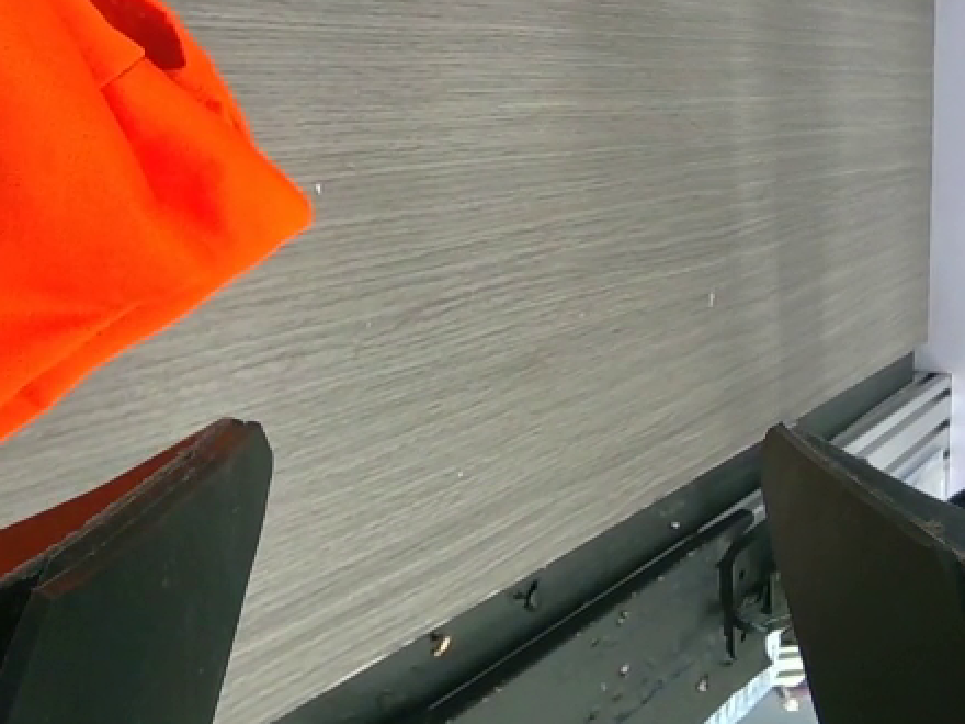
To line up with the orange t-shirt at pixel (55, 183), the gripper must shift left.
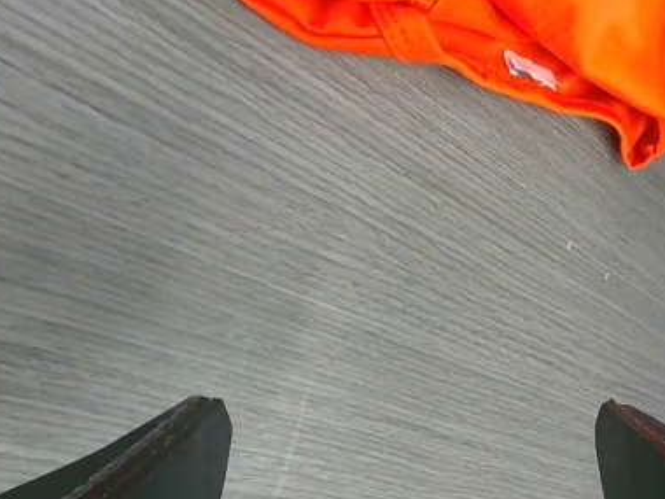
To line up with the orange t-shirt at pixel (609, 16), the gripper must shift right.
